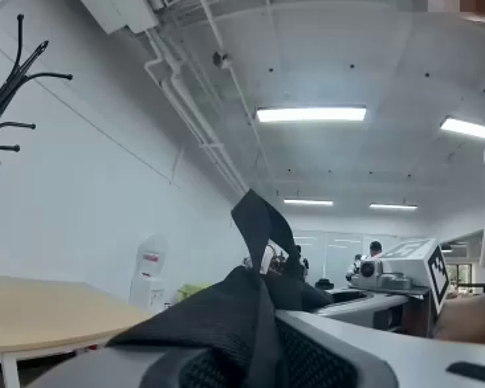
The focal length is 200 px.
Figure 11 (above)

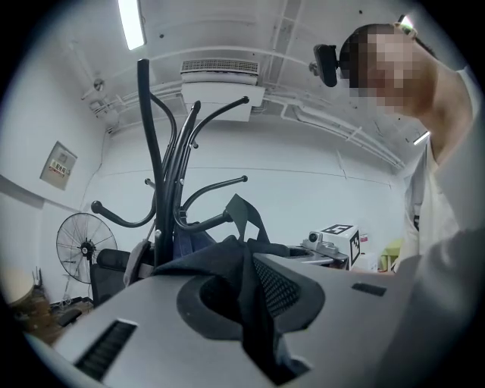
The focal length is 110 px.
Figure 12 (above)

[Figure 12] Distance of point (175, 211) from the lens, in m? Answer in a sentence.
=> It's roughly 0.18 m from the lens.
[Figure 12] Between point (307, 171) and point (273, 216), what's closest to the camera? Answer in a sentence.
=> Point (273, 216) is the nearer one.
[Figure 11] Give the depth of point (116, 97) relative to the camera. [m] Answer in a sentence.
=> The depth is 1.75 m.
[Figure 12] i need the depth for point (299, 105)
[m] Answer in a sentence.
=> Its depth is about 1.16 m.
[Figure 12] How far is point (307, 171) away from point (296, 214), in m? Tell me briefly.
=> Straight line: 0.68 m.
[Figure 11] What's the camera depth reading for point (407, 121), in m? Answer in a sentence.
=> The camera is 2.70 m from point (407, 121).
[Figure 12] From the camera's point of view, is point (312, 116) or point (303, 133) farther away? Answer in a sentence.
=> Point (303, 133) is further.
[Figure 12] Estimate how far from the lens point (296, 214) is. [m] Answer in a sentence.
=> Its depth is about 1.29 m.
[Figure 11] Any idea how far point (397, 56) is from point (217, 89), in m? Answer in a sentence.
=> I'd say 2.51 m.
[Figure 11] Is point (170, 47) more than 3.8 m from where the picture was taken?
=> No
